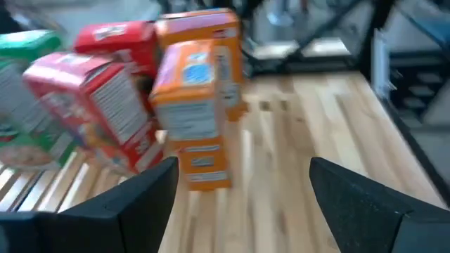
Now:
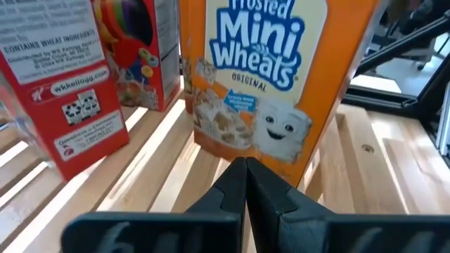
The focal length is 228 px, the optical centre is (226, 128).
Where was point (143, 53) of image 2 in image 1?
hidden
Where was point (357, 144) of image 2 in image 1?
[294, 120]
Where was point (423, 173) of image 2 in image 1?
[366, 115]
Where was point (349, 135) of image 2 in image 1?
[289, 115]
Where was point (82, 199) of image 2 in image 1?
hidden
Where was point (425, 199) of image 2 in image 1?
[366, 134]
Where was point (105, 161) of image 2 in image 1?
hidden
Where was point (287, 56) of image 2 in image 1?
moved
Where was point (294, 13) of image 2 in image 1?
moved
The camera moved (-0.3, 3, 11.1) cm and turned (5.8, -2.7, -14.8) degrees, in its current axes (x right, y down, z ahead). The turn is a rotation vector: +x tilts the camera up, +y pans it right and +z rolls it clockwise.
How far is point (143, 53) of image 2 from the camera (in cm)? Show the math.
Match in image 1: hidden, so can't triangulate
Estimated depth ≈ 15.3 cm
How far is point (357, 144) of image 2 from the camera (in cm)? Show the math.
Match in image 1: (294, 120)
Lens distortion: small
With the camera's turn undone = (294, 120) rotated by (-5.8, 2.7, 14.8) degrees = (303, 162)
Parallax in x = 303 - 357 = -54 px
Pixels from centre = 303 - 226 = 77 px
Depth = (focal length × move right - pixels from centre × move ahead) / parallax = (228 × (-0.3) - 77 × 11.1) / (-54) = (-68.4 - 854.7) / (-54) = -923.1 / (-54) = 17.1 cm
